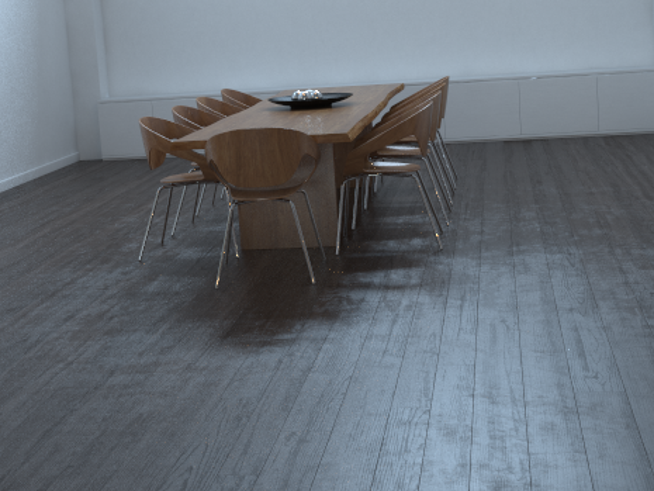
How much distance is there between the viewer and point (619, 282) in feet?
20.1

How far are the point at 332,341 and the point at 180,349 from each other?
659 mm

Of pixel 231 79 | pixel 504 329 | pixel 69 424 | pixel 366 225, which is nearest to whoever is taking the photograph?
pixel 69 424

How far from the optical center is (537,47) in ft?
40.9

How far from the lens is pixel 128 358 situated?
17.5 ft

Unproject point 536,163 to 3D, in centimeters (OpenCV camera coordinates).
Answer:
(175, -69, 1047)

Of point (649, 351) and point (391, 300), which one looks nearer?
point (649, 351)

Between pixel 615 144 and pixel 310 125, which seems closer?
pixel 310 125

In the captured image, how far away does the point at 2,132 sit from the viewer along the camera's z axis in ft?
36.1

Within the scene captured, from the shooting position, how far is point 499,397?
451cm

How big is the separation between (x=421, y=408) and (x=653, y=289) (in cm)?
197

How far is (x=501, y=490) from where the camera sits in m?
3.68

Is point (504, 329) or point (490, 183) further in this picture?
point (490, 183)

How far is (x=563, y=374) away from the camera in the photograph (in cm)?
472

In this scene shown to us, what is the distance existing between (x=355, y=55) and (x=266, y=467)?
360 inches

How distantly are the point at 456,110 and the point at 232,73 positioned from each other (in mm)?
2396

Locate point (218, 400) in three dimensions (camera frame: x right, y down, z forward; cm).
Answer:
(-41, 58, 468)

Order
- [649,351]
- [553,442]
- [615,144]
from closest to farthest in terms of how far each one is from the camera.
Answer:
[553,442], [649,351], [615,144]

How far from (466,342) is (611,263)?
5.28ft

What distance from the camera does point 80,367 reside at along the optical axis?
5223 mm

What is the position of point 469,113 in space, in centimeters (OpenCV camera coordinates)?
(139, -130, 1222)

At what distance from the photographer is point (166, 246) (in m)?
7.81

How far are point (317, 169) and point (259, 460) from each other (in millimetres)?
3558
